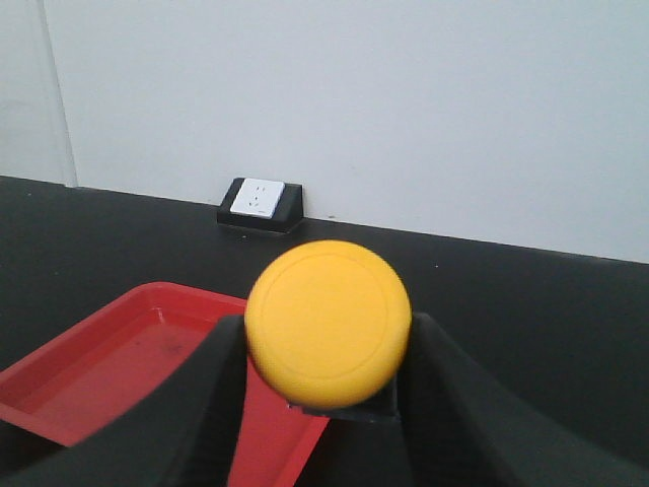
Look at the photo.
[INFO] pixel (188, 399) camera range (centimetres): 8.0
[INFO] further back: pixel (478, 156) or pixel (137, 113): pixel (137, 113)
[INFO] distance from camera to pixel (403, 193) (centimetres): 90.9
[INFO] more distant: pixel (558, 258) or pixel (251, 119): pixel (251, 119)
